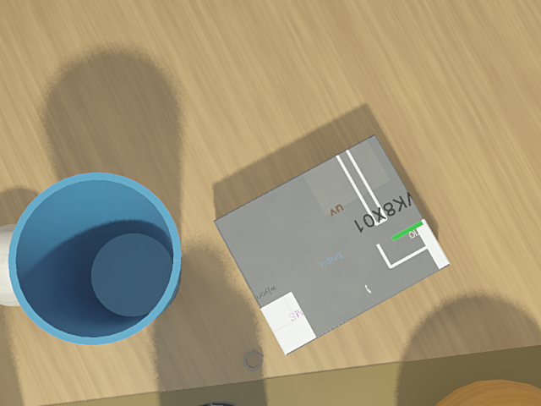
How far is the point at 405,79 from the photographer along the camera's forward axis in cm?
44.8

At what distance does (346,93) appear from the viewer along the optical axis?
1.468 ft

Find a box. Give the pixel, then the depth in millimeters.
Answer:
(330, 244), 407 millimeters

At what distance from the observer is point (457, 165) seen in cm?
44.1

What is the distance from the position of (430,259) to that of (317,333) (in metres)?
0.065

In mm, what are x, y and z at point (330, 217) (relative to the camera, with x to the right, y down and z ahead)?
(29, 7, 409)

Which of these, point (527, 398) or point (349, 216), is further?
point (349, 216)

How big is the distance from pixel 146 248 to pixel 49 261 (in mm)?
68

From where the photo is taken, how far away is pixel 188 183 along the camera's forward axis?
0.440 m

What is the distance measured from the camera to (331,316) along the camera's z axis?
1.316ft

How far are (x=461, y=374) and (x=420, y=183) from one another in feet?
0.323

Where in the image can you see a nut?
(246, 364)

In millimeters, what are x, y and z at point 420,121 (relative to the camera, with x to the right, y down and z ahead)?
(78, -43, 445)

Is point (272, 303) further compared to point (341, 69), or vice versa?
point (341, 69)

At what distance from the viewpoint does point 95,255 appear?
0.428 m

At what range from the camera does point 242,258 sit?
406 mm

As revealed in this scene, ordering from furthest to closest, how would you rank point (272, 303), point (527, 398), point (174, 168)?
1. point (174, 168)
2. point (272, 303)
3. point (527, 398)

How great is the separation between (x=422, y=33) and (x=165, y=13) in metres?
0.137

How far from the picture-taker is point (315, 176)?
0.412 m
